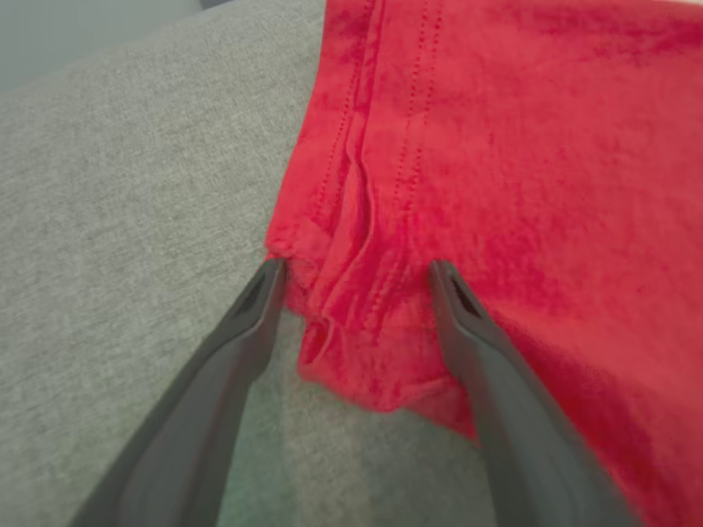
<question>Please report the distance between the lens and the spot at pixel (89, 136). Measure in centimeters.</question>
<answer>12.4cm</answer>
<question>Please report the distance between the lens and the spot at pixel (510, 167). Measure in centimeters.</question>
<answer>10.4cm</answer>
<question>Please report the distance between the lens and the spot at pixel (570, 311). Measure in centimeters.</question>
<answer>9.0cm</answer>
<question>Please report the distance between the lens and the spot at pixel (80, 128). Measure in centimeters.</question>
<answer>12.6cm</answer>
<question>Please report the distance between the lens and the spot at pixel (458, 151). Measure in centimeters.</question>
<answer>10.7cm</answer>
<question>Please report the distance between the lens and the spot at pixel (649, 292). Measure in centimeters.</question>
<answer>9.1cm</answer>
